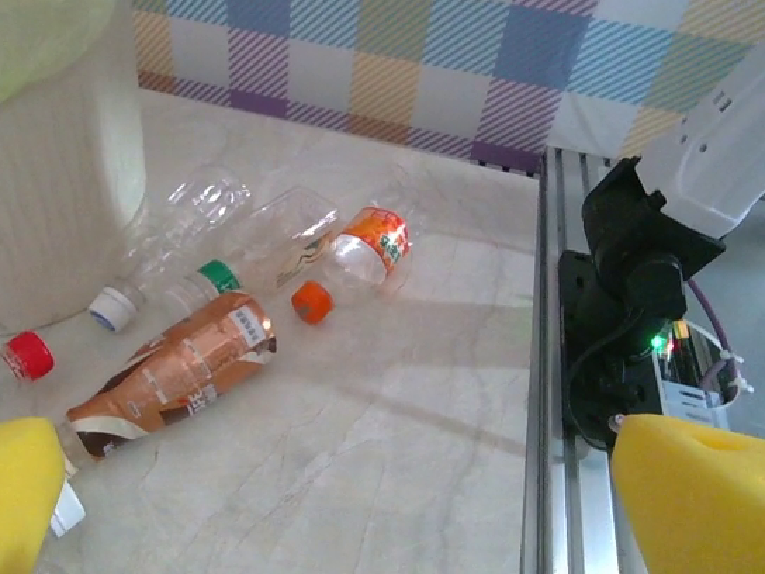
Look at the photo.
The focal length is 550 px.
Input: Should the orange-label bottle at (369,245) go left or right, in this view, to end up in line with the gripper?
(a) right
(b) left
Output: b
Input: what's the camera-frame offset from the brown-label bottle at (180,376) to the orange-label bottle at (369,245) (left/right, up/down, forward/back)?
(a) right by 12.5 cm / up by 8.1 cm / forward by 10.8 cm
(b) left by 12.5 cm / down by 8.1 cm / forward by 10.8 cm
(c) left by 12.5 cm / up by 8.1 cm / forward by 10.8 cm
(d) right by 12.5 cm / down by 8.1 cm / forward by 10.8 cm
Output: a
